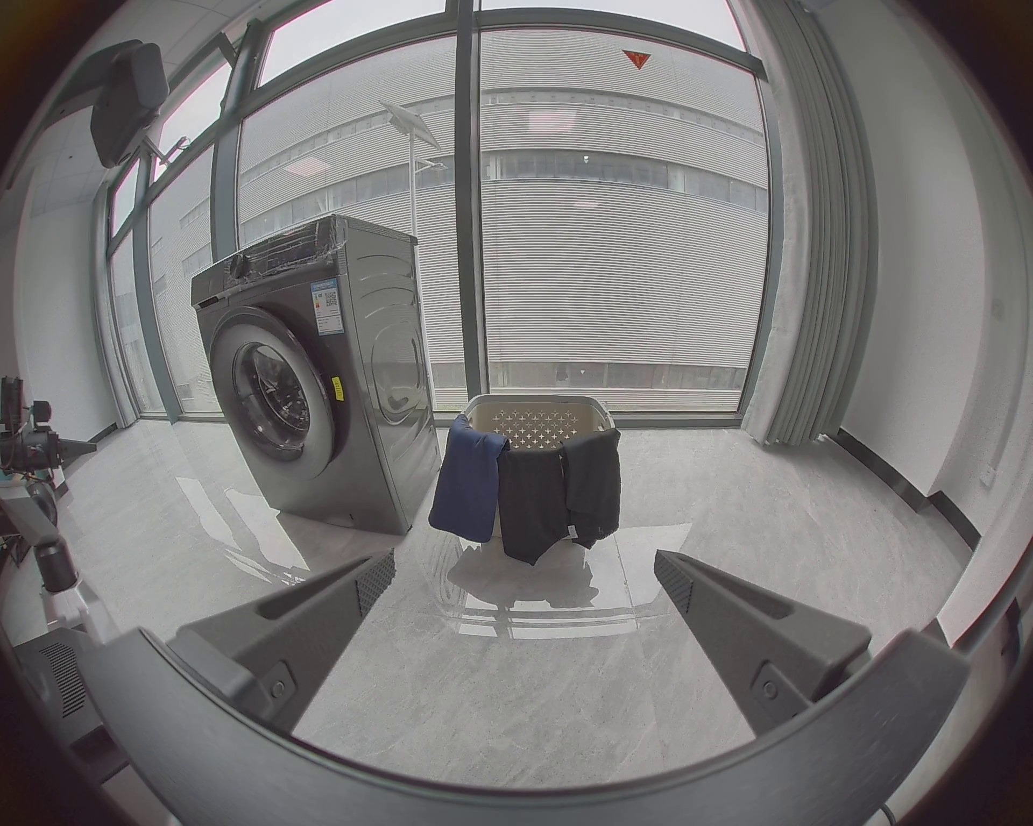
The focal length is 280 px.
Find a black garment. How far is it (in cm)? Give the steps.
Pixel: (560, 489)
Edges: (497, 505), (566, 500)
Size in pixels = √((566 − 497)² + (505 − 500)²) = 69 px
Physical size ≈ 15.8 cm
Distance = focal length × physical size / size in pixels = 280 × 15.8 / 69 = 64.1 cm
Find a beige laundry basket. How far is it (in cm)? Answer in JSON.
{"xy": [537, 421], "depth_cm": 85.8}
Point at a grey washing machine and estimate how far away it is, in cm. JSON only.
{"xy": [311, 376], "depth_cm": 49.5}
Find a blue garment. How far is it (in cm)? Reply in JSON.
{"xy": [469, 479], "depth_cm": 62.0}
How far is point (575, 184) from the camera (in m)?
0.972
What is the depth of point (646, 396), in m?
1.376
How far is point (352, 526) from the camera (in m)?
0.757
